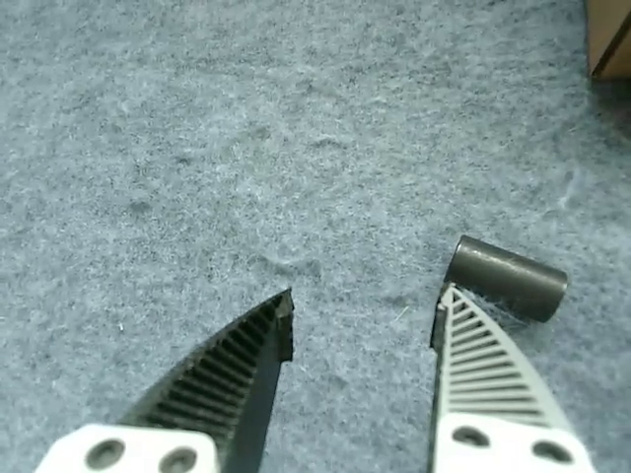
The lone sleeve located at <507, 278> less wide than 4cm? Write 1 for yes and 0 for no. 1
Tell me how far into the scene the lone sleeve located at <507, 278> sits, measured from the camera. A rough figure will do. It's 0.14m away.
